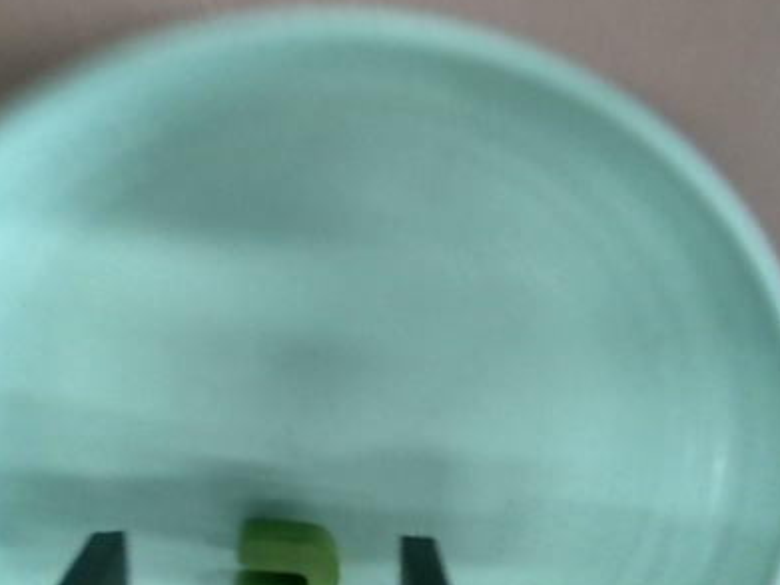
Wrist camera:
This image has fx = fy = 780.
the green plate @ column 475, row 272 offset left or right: 0.044 metres right.
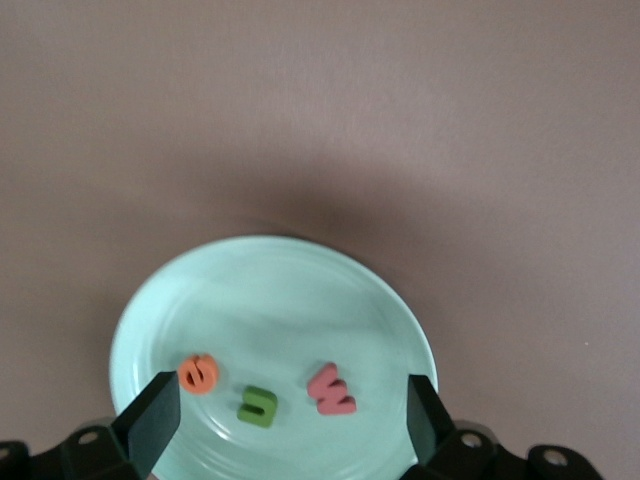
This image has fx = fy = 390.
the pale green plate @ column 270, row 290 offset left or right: 0.021 metres left.
